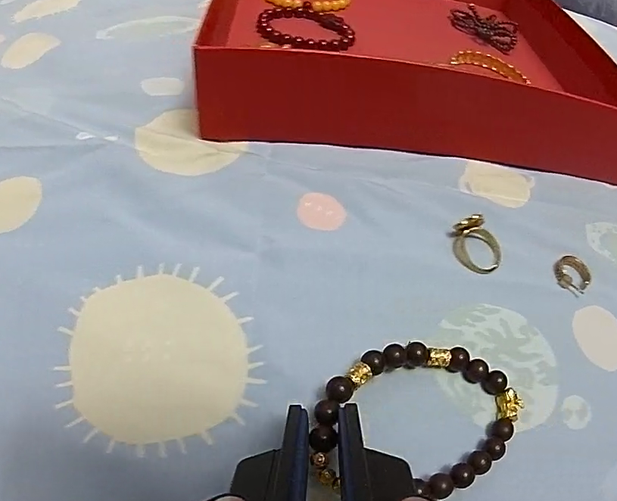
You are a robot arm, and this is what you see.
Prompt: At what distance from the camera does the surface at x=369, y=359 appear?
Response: Roughly 14.2 cm

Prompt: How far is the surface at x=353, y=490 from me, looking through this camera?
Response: Roughly 7.7 cm

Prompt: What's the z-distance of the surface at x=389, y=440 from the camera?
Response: Roughly 13.2 cm

